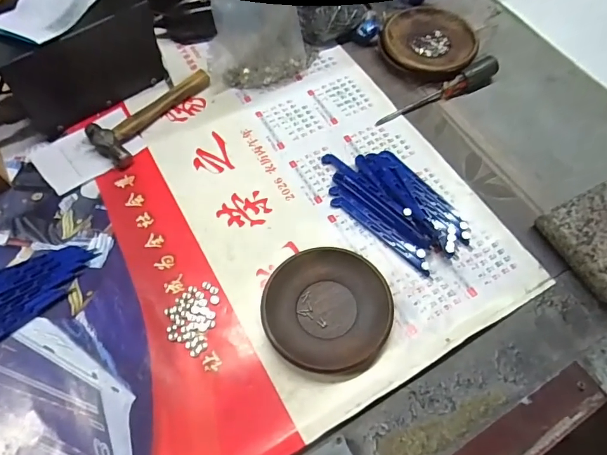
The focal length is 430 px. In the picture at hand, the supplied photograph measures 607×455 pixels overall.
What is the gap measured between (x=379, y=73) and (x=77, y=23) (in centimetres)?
34.8

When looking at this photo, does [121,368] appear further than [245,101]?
No

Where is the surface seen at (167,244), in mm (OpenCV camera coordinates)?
(-137, 17, 434)

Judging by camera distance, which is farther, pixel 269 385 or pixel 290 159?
pixel 290 159

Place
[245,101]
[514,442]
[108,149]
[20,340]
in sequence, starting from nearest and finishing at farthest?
1. [514,442]
2. [20,340]
3. [108,149]
4. [245,101]

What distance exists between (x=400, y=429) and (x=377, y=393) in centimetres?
3.4

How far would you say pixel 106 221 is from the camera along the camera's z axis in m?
0.445

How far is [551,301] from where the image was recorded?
40.3 centimetres

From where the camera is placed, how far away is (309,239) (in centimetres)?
43.6

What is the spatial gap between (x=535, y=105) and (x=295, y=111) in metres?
0.301

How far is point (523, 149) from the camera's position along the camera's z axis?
0.501 metres

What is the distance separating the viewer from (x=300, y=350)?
1.207ft

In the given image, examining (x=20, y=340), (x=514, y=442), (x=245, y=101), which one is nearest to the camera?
(x=514, y=442)

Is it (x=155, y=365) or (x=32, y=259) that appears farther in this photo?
(x=32, y=259)

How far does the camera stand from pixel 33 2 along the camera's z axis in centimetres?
44.7

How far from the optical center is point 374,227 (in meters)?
0.438

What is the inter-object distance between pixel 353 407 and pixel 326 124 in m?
0.312

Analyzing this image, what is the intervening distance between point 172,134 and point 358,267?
0.872 feet

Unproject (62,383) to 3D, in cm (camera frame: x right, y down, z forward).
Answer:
(-20.6, 13.3, 36.9)

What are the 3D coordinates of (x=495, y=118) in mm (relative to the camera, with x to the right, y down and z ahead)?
(233, -132, 522)

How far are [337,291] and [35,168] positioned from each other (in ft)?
1.155

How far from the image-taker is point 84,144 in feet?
1.609

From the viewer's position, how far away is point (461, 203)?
1.490ft
